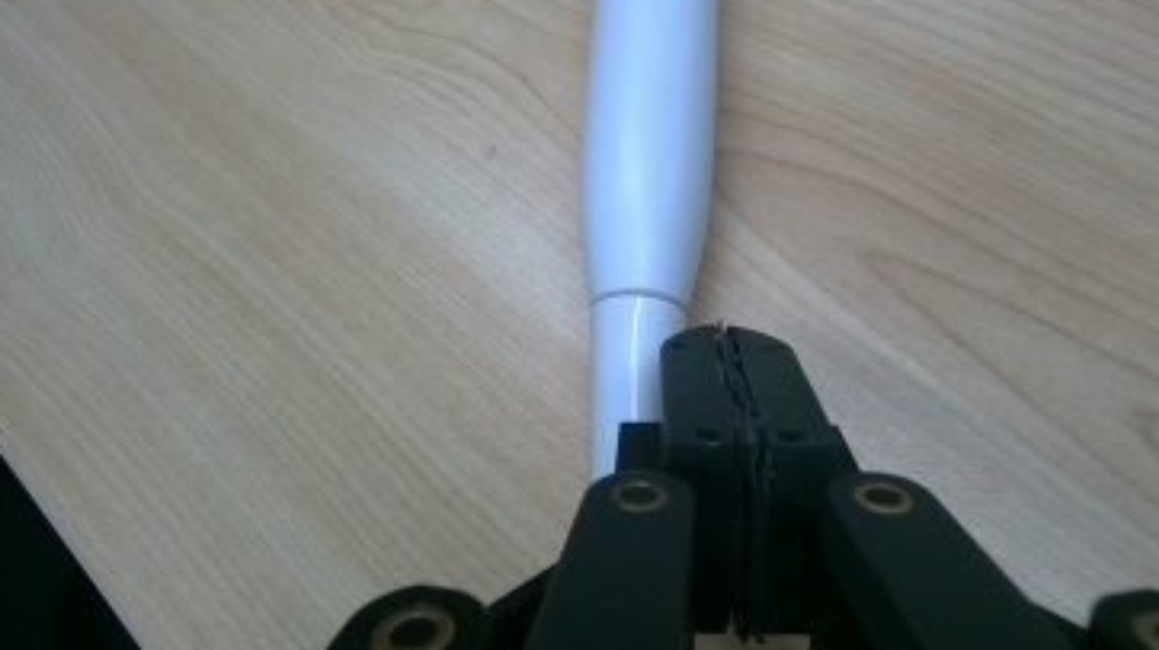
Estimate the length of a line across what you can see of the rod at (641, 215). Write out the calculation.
Actual span ~ 2.3 cm
Edges: (585, 214), (710, 217)
Span in pixels = sqrt((710 - 585)**2 + (217 - 214)**2) = 125 px
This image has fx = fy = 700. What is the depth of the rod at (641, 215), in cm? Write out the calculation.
Depth = focal length * actual span / span in pixels = 700 * 2.3 / 125 = 12.9 cm
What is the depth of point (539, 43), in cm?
15.8
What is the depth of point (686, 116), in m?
0.129
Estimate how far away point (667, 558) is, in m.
0.061
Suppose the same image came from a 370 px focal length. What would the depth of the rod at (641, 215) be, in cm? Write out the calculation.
Depth = focal length * actual span / span in pixels = 370 * 2.3 / 125 = 6.8 cm
